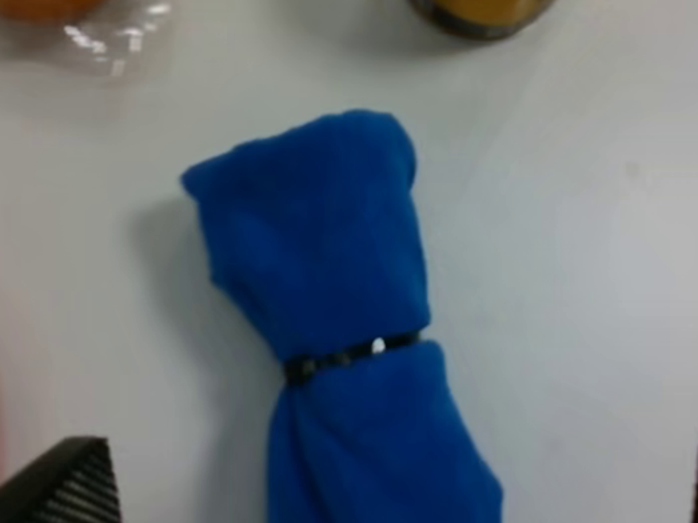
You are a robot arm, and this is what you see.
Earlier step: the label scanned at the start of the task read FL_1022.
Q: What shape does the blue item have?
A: It is long and pinched in at the middle, a bit like a bow tie.
Q: The surface at (52, 94) is how far from the camera, in millimetres? Digits only.
A: 251
Q: Give an estimate of the distance between the surface at (594, 383) and the towel near (335, 347). Use millimetres. Digits only.
A: 89
Q: the depth at the towel near (335, 347), in millimetres? Digits only.
A: 206
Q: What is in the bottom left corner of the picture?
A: It is a black, ridged piece that looks like a gripper finger.
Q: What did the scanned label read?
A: FL_1022
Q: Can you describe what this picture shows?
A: A bundled blue cloth held by a thin black band lies on a white surface, with parts of a few other objects visible at the edges.
Q: What's the range from the camera to the surface at (439, 99), in millimetres? Digits only.
A: 262
